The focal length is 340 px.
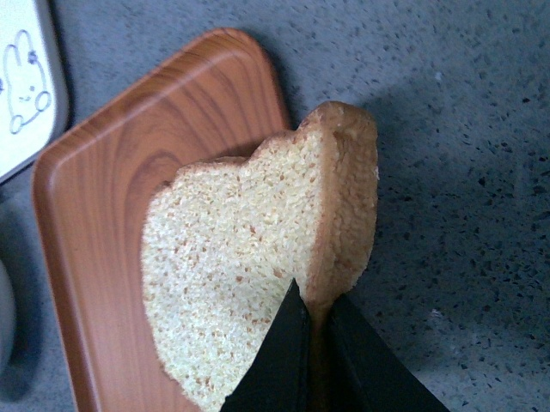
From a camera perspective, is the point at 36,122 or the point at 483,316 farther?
the point at 36,122

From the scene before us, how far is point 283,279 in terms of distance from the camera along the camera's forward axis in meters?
0.11

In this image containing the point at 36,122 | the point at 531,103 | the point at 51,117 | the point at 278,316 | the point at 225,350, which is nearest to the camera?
the point at 278,316

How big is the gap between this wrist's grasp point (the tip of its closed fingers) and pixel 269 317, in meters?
0.02

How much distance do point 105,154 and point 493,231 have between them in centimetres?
21.9

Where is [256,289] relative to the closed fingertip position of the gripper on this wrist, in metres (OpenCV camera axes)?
(-0.014, 0.005, 0.019)

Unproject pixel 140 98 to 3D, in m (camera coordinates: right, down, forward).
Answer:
(-0.078, -0.064, 0.196)

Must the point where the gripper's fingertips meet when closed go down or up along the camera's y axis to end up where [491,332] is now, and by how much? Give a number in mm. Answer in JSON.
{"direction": "down", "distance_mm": 21}

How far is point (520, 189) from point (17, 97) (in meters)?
0.34

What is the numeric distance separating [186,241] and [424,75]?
0.387ft

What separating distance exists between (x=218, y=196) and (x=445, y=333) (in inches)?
4.01

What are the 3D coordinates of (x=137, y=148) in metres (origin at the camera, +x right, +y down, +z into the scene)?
(-0.084, -0.037, 0.206)

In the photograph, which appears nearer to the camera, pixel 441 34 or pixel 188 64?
pixel 441 34

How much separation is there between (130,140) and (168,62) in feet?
0.19

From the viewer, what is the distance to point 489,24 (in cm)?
11.6

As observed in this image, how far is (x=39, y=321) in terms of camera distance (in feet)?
0.96

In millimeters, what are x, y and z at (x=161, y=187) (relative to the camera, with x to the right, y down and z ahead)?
(-56, -11, 169)

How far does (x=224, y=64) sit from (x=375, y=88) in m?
0.08

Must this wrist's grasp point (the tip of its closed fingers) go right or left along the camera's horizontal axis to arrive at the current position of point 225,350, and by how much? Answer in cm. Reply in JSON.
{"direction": "left", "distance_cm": 2.7}

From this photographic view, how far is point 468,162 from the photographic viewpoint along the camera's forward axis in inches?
4.78

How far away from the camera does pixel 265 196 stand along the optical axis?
0.12 m

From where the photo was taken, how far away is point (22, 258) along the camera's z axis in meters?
0.30

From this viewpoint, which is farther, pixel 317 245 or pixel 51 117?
pixel 51 117

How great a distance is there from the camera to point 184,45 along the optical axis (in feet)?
0.61

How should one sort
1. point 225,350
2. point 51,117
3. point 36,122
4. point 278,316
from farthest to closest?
point 36,122 → point 51,117 → point 225,350 → point 278,316

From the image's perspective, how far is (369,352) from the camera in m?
0.07

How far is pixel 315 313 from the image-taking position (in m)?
0.08
